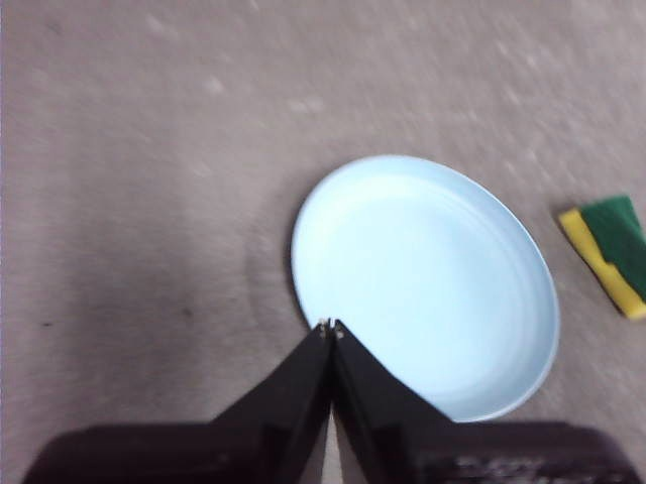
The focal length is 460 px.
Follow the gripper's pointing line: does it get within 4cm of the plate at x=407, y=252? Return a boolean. False
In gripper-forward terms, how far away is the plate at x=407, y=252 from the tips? 21.1cm
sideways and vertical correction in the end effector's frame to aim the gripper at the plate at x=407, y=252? Right 5.9cm, then down 5.8cm
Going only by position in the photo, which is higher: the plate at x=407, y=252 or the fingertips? The plate at x=407, y=252
